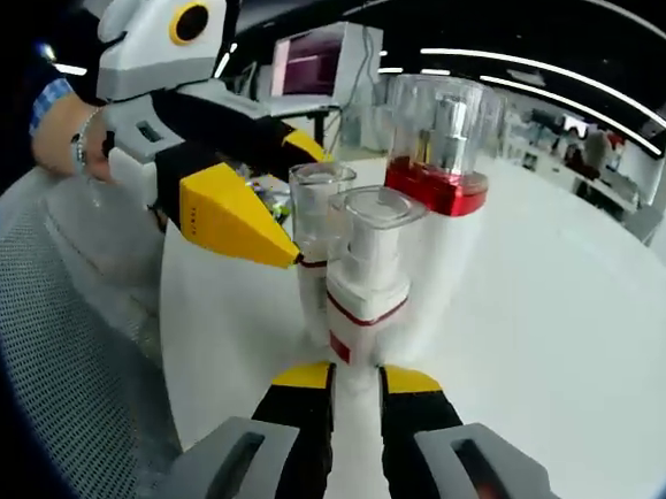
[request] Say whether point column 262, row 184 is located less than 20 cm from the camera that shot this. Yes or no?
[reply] no
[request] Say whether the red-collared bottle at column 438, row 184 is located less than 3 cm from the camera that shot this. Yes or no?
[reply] no
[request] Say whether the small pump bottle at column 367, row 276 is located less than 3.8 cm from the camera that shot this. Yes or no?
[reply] no
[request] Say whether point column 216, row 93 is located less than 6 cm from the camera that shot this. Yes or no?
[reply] no
